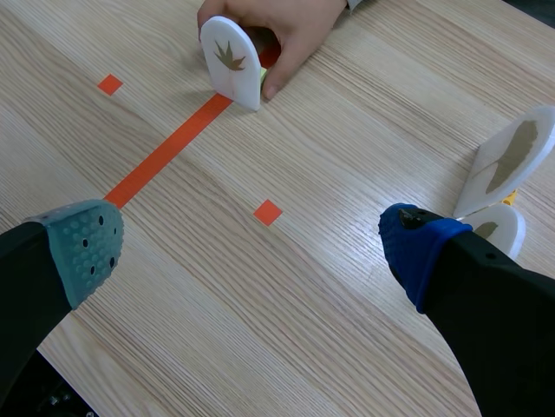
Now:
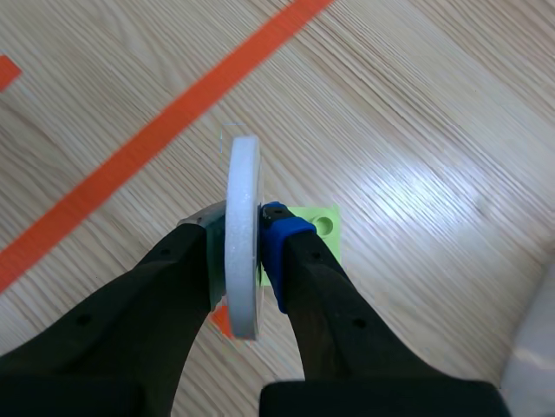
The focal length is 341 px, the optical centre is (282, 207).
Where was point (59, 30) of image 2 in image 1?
[145, 55]
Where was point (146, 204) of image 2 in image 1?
[209, 149]
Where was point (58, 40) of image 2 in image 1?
[145, 61]
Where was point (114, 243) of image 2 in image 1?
[190, 173]
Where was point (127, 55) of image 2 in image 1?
[188, 65]
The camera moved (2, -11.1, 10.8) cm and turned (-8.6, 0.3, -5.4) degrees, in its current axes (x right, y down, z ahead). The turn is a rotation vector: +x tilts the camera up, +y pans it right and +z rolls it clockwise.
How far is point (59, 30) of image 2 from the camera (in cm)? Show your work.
Same point in image 1: (145, 55)
Lens distortion: small
Without the rotation = (145, 55) rotated by (8.6, -0.3, 5.4) degrees = (150, -26)
Shift in x = 150 − 59 = 91 px
Pixels from centre = 150 − 282 = -132 px
Depth = (focal length × move right − pixels from centre × move ahead) / shift = (341 × 2 − (-132) × 10.8) / 91 = (682 − (-1425.6)) / 91 = 2107.6 / 91 = 23.2 cm
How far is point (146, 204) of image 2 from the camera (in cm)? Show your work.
Same point in image 1: (209, 149)
Lens distortion: small
Without the rotation = (209, 149) rotated by (8.6, -0.3, 5.4) degrees = (213, 87)
Shift in y = 87 − 204 = -117 px
Pixels from centre = 87 − 207 = -120 px
Depth = (focal length × move down − pixels from centre × move ahead) / shift = (341 × (-11.1) − (-120) × 10.8) / (-117) = (-3785.1 − (-1296)) / (-117) = -2489.1 / (-117) = 21.3 cm
